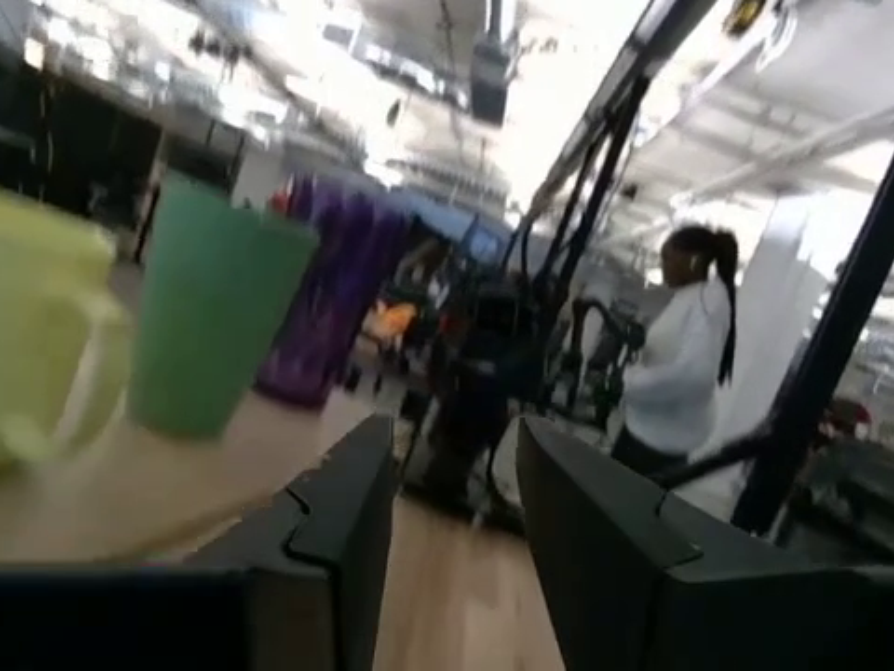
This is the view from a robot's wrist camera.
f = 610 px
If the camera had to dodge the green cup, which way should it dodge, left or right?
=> right
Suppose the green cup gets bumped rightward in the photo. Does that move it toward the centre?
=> yes
